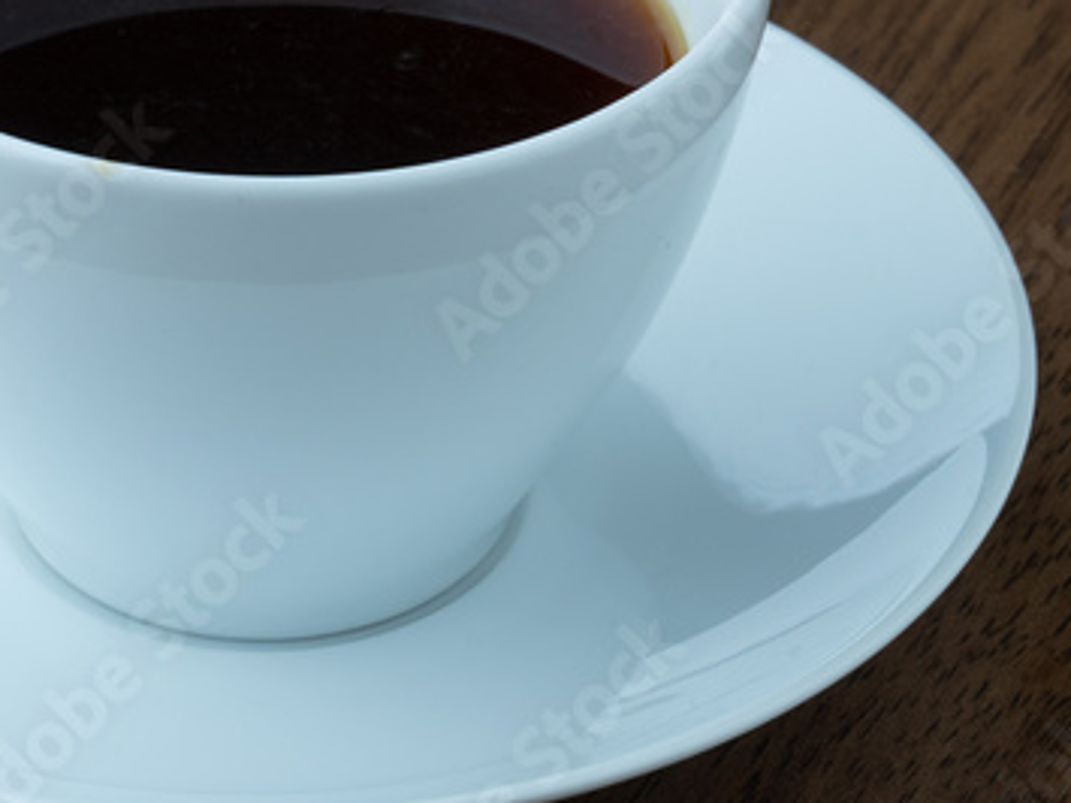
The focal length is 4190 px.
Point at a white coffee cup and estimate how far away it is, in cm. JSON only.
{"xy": [191, 288], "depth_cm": 35.2}
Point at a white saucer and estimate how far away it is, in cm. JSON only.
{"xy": [152, 732], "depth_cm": 37.3}
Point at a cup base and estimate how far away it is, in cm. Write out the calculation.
Location: (303, 614)
Edge pixels: (55, 578), (490, 572)
Apparent span = √((490 − 55)² + (578 − 572)²) = 435 px
True span ≈ 4.0 cm
Depth = focal length × true span / apparent span = 4190 × 4.0 / 435 = 38.5 cm
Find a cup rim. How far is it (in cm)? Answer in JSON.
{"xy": [336, 182], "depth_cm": 34.5}
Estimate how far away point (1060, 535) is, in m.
0.41
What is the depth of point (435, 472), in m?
0.37
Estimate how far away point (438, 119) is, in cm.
39.4
